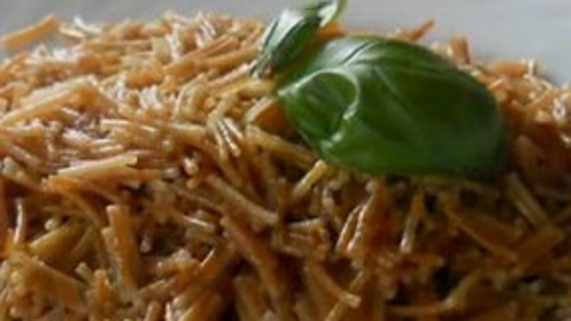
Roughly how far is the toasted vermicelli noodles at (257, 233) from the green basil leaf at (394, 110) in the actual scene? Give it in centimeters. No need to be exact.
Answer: 4 centimeters
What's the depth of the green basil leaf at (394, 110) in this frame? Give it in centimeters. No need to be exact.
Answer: 39 centimeters
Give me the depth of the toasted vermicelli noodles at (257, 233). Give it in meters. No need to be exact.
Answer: 0.41 meters
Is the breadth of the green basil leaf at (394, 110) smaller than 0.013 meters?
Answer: no
